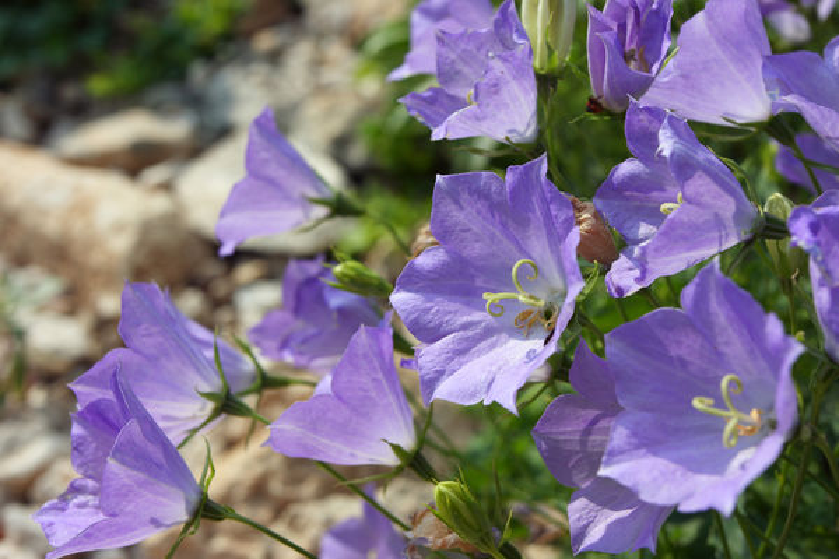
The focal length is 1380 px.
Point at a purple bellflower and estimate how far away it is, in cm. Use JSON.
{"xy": [491, 284], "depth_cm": 23.3}
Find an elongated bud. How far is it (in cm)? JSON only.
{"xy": [782, 246], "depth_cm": 21.7}
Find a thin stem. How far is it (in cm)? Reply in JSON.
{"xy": [364, 495], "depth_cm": 25.4}
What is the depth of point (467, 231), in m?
0.227
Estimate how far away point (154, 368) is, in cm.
25.6
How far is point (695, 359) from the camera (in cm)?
20.0
